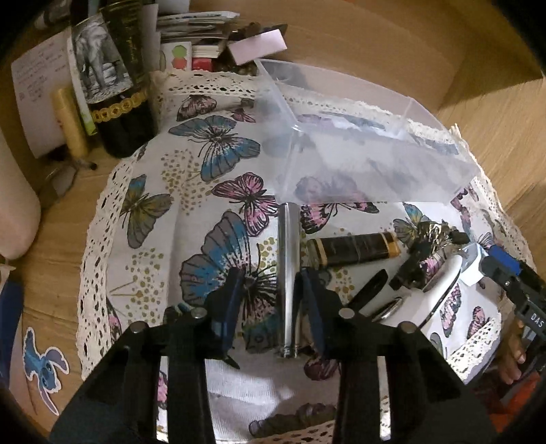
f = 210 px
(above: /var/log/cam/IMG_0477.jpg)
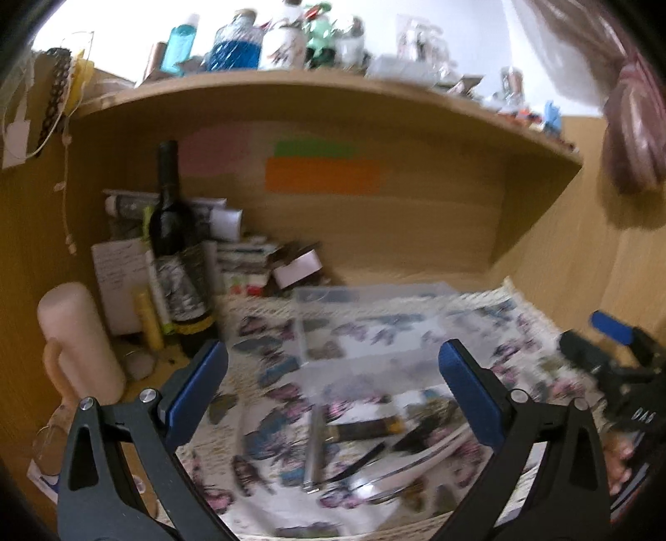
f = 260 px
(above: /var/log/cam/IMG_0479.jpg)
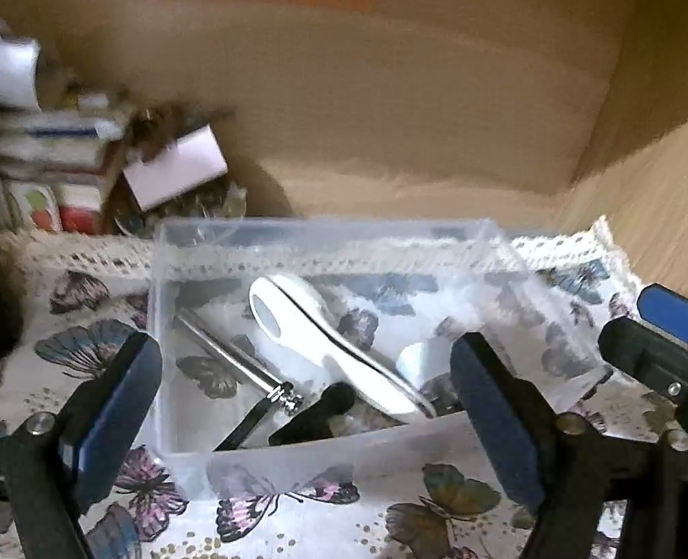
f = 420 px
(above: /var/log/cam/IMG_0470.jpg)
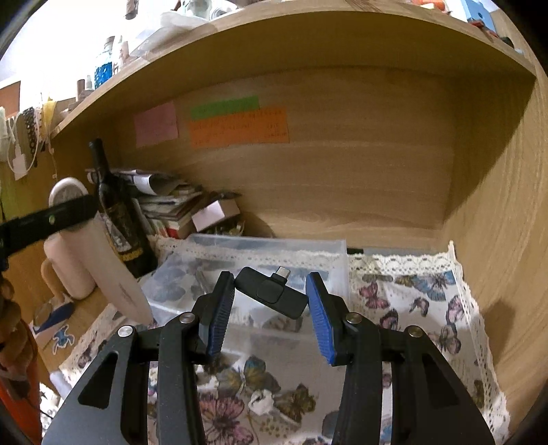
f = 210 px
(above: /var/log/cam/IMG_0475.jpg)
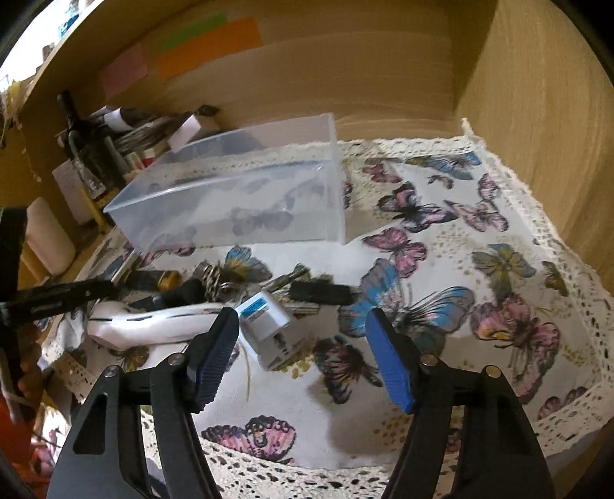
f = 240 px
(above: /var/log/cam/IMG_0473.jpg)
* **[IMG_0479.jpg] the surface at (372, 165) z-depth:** 433 mm.
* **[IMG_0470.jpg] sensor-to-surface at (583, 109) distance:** 407 mm.
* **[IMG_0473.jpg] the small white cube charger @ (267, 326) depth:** 118 mm.
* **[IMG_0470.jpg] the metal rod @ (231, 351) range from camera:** 265 mm.
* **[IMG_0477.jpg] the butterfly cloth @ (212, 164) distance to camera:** 173 mm.
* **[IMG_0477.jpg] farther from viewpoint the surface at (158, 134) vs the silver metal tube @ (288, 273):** The surface at (158, 134).
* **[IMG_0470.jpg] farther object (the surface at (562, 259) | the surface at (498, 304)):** The surface at (562, 259).
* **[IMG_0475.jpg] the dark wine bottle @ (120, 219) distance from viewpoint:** 316 mm.
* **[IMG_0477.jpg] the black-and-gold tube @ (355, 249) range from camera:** 143 mm.
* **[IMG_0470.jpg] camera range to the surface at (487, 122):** 395 mm.
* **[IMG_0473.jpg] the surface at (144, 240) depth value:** 229 mm.
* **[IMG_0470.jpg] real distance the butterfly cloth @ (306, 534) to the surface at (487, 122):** 396 mm.
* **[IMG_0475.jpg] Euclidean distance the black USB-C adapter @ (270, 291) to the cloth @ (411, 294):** 273 mm.
